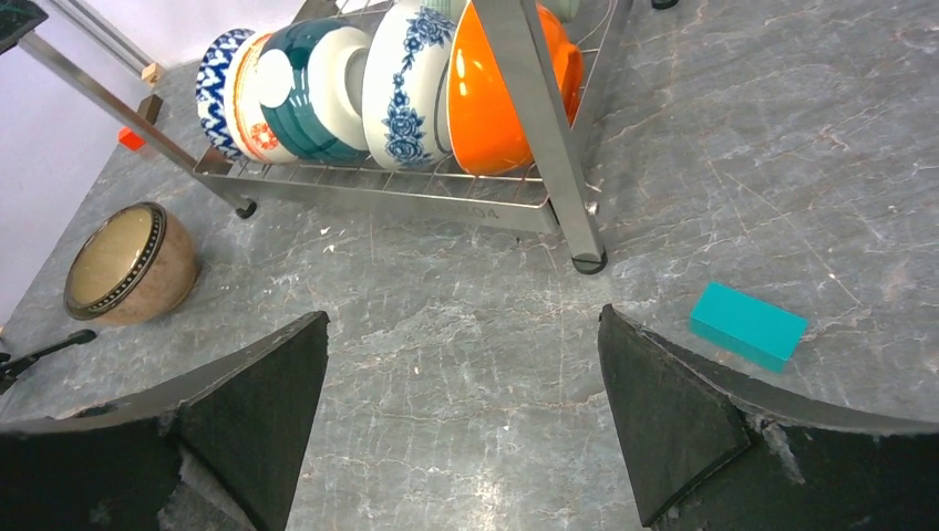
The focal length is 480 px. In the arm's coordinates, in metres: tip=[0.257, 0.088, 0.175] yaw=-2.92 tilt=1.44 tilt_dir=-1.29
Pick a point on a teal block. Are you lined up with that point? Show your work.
Teal block: pixel (741, 323)
Spot straight below the gripper: (575, 428)
Error right in the image: about 0.097 m
Error up in the image: about 0.041 m
Image right, in the arm's axes = (cos(yaw), sin(yaw)) = (cos(-2.92), sin(-2.92)) = (-0.976, -0.220)
Image up, in the arm's axes = (-sin(yaw), cos(yaw)) = (0.220, -0.976)
Move = error right * image right + error up * image up = 0.097 * (-0.976, -0.220) + 0.041 * (0.220, -0.976) = (-0.086, -0.061) m
Target = tip + move = (0.257, 0.088) + (-0.086, -0.061) = (0.171, 0.027) m
Length of the move = sqrt((-0.086)^2 + (-0.061)^2) = 0.105 m
Lined up (within 0.02 m)? 0.105 >= 0.02, so no
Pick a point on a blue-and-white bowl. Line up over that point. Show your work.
Blue-and-white bowl: pixel (216, 60)
Spot straight below the gripper: (575, 428)
Error right in the image: about -0.230 m
Error up in the image: about 0.280 m
Image right, in the arm's axes = (cos(yaw), sin(yaw)) = (cos(-2.92), sin(-2.92)) = (-0.976, -0.220)
Image up, in the arm's axes = (-sin(yaw), cos(yaw)) = (0.220, -0.976)
Move = error right * image right + error up * image up = -0.230 * (-0.976, -0.220) + 0.280 * (0.220, -0.976) = (0.286, -0.223) m
Target = tip + move = (0.257, 0.088) + (0.286, -0.223) = (0.543, -0.135) m
Length of the move = sqrt(0.286^2 + (-0.223)^2) = 0.363 m
Lined up already (within 0.02 m)? 0.363 >= 0.02, so no
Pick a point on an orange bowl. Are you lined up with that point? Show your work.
Orange bowl: pixel (487, 135)
Spot straight below the gripper: (575, 428)
Error right in the image: about -0.013 m
Error up in the image: about 0.146 m
Image right, in the arm's axes = (cos(yaw), sin(yaw)) = (cos(-2.92), sin(-2.92)) = (-0.976, -0.220)
Image up, in the arm's axes = (-sin(yaw), cos(yaw)) = (0.220, -0.976)
Move = error right * image right + error up * image up = -0.013 * (-0.976, -0.220) + 0.146 * (0.220, -0.976) = (0.045, -0.140) m
Target = tip + move = (0.257, 0.088) + (0.045, -0.140) = (0.302, -0.052) m
Length of the move = sqrt(0.045^2 + (-0.140)^2) = 0.147 m
Lined up (within 0.02 m)? 0.147 >= 0.02, so no
